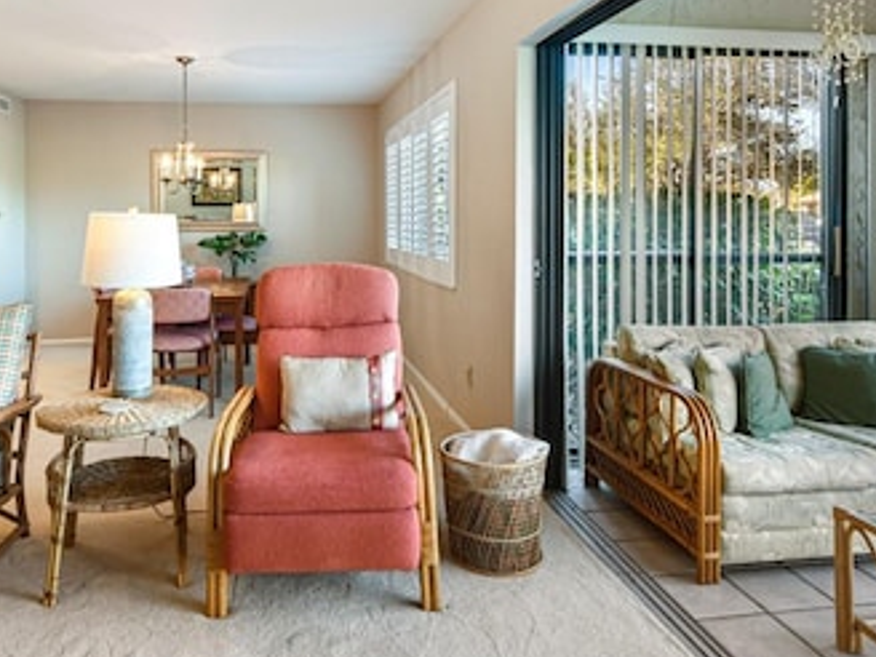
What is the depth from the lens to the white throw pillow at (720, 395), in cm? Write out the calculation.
Edges: (725, 345), (721, 431)
True span parallel to the image plane ≈ 35.1 cm
Span in pixels = √((725 − 721)² + (431 − 345)²) = 86 px
Focal length ≈ 710 px
Distance = focal length × true span ÷ span in pixels = 710 × 35.1 ÷ 86 = 289.8 cm
